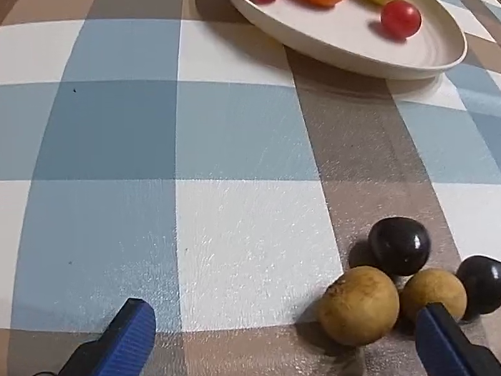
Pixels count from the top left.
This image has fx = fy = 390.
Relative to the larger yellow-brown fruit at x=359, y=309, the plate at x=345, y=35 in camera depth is farther.
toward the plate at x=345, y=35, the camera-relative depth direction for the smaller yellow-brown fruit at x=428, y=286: farther
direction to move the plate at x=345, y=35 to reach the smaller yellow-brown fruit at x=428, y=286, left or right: right
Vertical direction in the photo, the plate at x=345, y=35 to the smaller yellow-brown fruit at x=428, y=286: down.
